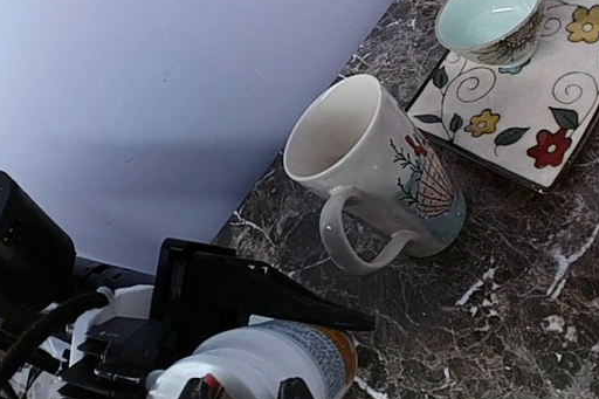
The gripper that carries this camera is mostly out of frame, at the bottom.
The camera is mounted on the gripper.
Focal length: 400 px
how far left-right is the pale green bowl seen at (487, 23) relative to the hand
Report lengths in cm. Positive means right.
+23.7
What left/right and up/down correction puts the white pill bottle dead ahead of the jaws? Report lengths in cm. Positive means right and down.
+0.0, -0.6
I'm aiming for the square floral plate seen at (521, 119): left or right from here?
right
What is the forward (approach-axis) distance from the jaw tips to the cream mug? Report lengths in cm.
15.8
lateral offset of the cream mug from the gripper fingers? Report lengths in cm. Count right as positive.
+6.5
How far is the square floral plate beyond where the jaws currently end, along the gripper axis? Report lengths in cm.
21.8
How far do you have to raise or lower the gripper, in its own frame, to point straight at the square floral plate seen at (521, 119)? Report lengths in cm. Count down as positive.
-2.1
